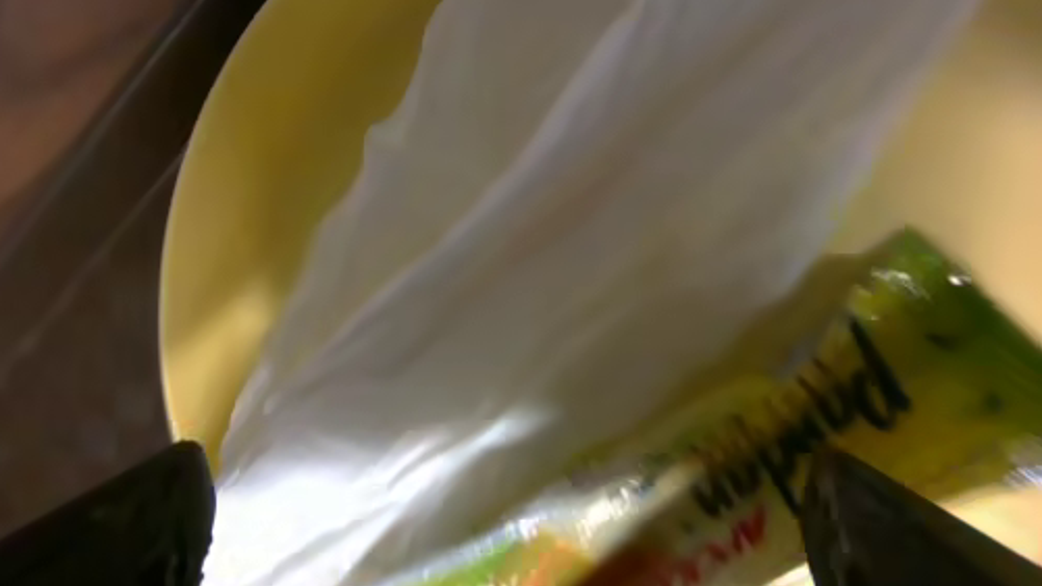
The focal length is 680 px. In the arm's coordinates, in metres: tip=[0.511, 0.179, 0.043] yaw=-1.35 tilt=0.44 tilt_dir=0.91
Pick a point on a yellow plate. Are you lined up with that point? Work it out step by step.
Yellow plate: at (1020, 171)
Going straight down, the gripper lands at: (540, 444)
Error right in the image ≈ 0.074 m
Error up in the image ≈ 0.048 m
Image right, in the arm's axes = (cos(yaw), sin(yaw)) = (cos(-1.35), sin(-1.35)) = (0.219, -0.976)
Image up, in the arm's axes = (-sin(yaw), cos(yaw)) = (0.976, 0.219)
Move = error right × image right + error up × image up = 0.074 × (0.219, -0.976) + 0.048 × (0.976, 0.219) = (0.063, -0.062) m
Target = tip + move = (0.511, 0.179) + (0.063, -0.062) = (0.574, 0.117) m
Distance to move = √(0.063² + (-0.062)²) = 0.088 m
Lined up (within 0.02 m)? 0.088 ≥ 0.02, so no
